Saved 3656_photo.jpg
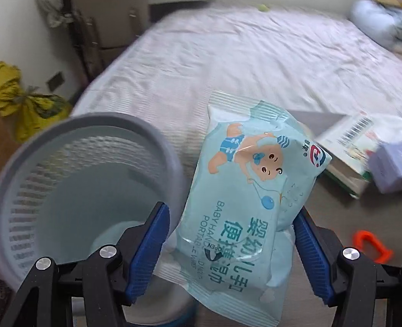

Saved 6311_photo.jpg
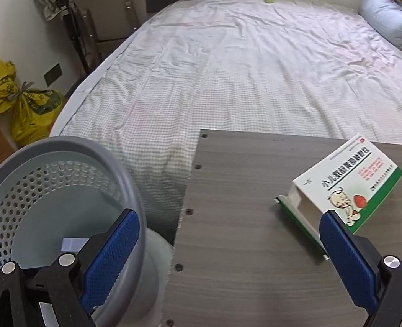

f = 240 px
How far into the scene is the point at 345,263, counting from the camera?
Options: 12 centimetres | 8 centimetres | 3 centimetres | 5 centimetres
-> 8 centimetres
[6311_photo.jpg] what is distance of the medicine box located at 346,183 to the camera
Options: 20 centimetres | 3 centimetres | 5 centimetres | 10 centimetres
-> 20 centimetres
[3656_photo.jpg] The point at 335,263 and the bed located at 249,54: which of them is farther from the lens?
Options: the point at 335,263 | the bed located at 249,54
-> the bed located at 249,54
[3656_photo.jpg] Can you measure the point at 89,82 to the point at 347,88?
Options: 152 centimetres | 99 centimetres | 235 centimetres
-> 152 centimetres
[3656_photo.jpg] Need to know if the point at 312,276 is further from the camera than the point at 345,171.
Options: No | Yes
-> No
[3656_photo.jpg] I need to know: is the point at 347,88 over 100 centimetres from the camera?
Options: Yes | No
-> No
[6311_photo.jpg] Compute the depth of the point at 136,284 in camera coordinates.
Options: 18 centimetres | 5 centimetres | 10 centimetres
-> 18 centimetres
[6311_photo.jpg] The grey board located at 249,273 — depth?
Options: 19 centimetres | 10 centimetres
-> 19 centimetres
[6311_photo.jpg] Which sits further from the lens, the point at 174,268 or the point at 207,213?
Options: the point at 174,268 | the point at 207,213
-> the point at 207,213
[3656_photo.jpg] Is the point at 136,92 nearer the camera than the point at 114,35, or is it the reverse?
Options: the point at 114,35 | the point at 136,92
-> the point at 136,92
